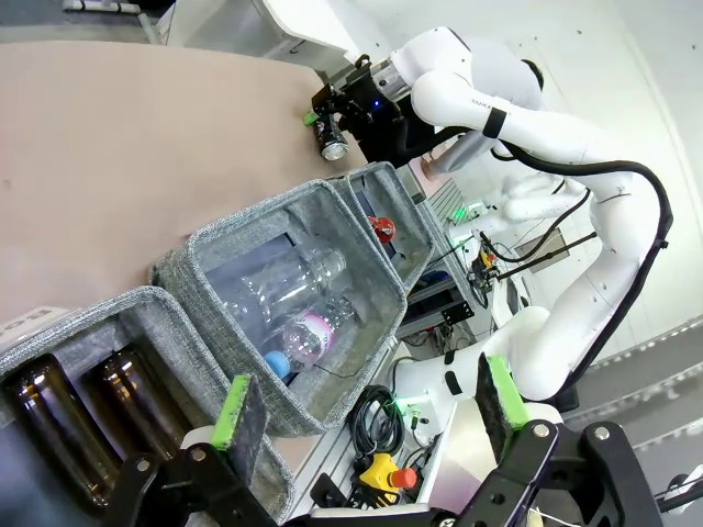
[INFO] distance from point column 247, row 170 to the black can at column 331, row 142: 245 millimeters
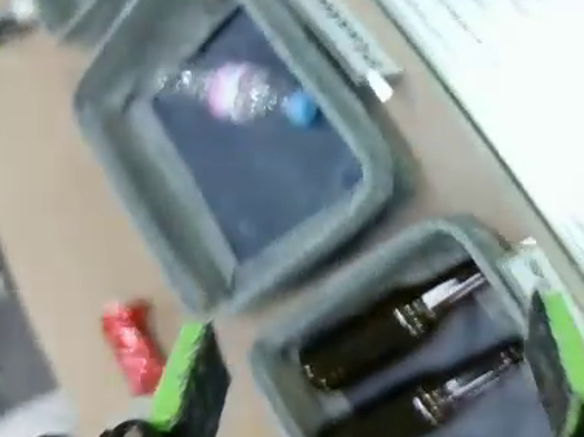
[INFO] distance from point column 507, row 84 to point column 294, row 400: 397 millimeters
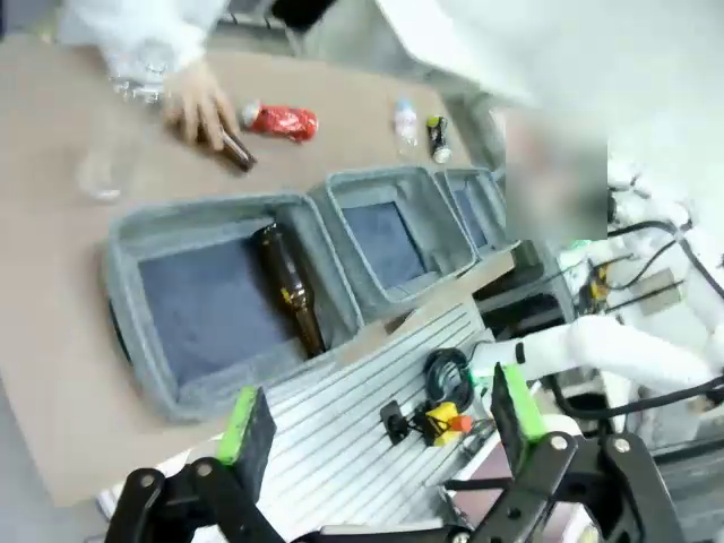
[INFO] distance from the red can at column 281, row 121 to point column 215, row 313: 330 millimeters
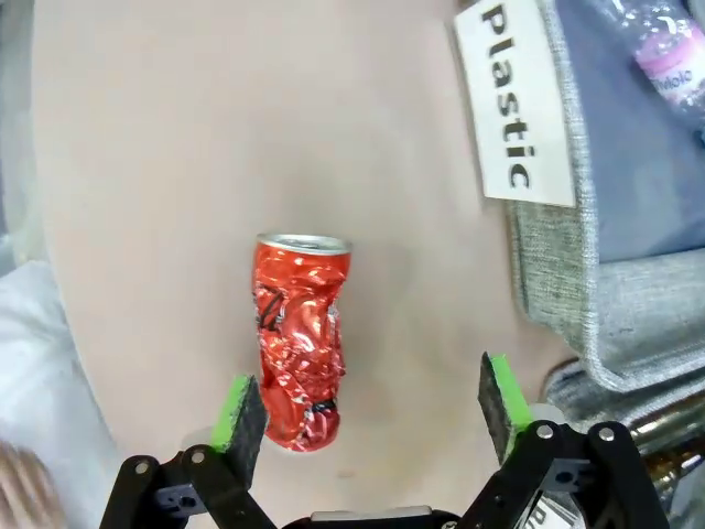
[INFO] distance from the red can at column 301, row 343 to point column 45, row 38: 297 millimeters
